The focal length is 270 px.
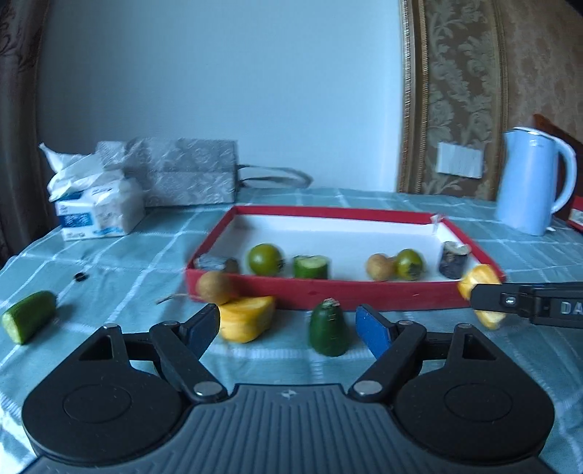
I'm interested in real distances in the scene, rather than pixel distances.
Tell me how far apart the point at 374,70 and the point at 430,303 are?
707 mm

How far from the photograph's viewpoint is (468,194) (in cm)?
71.2

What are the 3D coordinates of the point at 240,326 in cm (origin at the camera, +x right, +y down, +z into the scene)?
(-3.4, 5.9, 18.5)

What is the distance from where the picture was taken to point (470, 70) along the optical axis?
55.4 cm

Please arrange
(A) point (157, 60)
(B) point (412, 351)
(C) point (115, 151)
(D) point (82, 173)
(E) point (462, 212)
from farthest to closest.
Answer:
(A) point (157, 60), (E) point (462, 212), (C) point (115, 151), (D) point (82, 173), (B) point (412, 351)

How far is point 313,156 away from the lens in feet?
2.453

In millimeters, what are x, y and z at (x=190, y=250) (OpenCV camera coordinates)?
(-121, 9, 319)

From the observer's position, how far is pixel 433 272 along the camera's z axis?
283 millimetres

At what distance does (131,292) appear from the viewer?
0.773 ft

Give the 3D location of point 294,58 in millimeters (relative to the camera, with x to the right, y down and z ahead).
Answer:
(16, -512, 632)

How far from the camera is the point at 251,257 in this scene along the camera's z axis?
0.258 metres

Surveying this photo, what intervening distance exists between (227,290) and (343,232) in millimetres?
224

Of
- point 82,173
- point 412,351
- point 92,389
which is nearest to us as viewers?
point 92,389

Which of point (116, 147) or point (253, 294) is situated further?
point (116, 147)

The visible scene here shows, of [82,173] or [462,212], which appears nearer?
[82,173]

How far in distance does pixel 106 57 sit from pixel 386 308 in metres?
1.001

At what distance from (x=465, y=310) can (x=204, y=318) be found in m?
0.239

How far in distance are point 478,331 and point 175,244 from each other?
0.336m

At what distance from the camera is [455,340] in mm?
78

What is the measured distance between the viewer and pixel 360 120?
2.319 feet

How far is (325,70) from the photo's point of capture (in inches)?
25.49

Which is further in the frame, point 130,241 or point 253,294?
point 130,241

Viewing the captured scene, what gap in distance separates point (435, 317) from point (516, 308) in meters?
0.095
